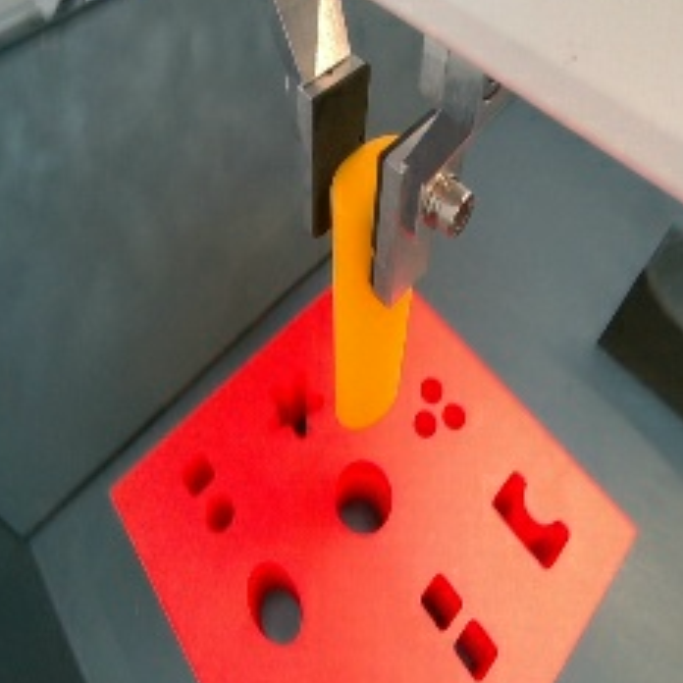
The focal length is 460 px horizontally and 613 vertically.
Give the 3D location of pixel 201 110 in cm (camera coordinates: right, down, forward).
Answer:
(-11.0, -13.6, 35.7)

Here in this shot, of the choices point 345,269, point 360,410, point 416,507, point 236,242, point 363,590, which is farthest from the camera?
point 236,242

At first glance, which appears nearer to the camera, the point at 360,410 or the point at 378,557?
the point at 360,410

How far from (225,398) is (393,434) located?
4.50 inches

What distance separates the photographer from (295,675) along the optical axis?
0.799 feet

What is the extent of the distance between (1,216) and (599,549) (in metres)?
0.41

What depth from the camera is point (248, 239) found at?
38.6 centimetres

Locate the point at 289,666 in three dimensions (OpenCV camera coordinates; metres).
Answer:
(-0.028, 0.130, 0.245)

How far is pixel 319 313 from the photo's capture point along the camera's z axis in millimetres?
344

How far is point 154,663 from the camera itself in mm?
289

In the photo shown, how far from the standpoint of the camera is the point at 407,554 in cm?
27.0

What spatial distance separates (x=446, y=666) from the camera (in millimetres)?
246

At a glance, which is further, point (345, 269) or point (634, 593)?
point (634, 593)

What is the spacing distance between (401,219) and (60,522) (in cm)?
32.6

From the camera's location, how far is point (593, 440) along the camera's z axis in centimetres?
35.7

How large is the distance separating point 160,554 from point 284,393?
0.357 feet

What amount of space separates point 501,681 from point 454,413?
4.81 inches

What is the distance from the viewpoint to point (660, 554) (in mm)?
320

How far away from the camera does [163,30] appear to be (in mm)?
338

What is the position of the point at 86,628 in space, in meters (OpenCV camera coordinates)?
(-0.167, 0.141, 0.298)

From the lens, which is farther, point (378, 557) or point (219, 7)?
point (219, 7)

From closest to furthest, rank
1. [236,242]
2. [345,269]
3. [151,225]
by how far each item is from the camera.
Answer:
[345,269]
[151,225]
[236,242]

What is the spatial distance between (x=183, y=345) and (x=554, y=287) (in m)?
0.33
